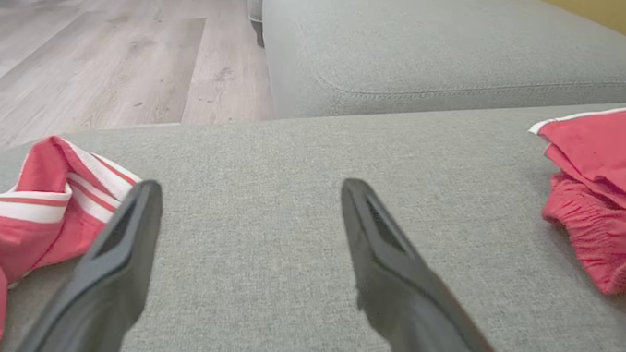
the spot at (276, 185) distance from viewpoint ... 329mm
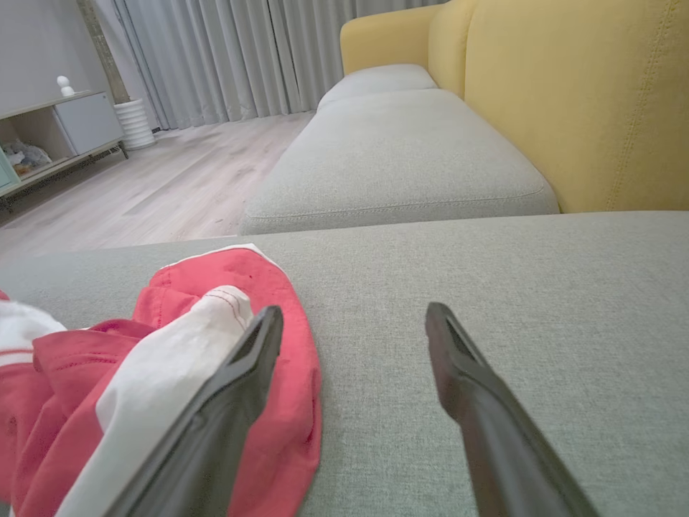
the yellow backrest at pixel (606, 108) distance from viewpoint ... 489mm
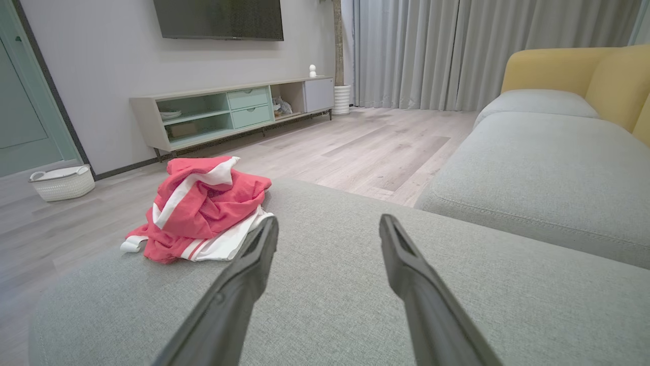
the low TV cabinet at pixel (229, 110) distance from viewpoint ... 2050mm
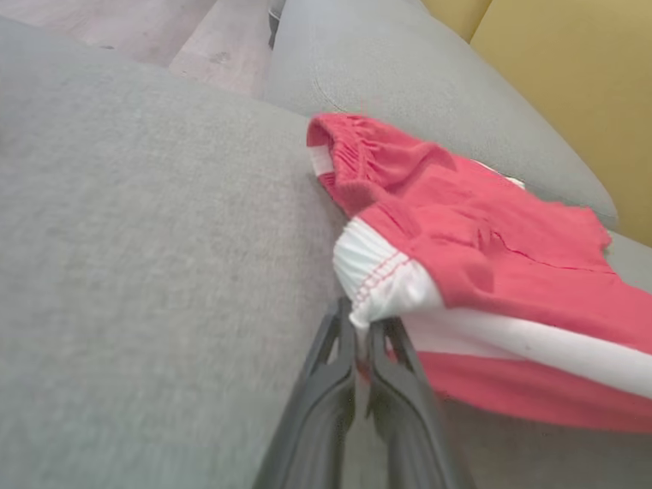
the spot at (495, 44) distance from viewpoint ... 1285mm
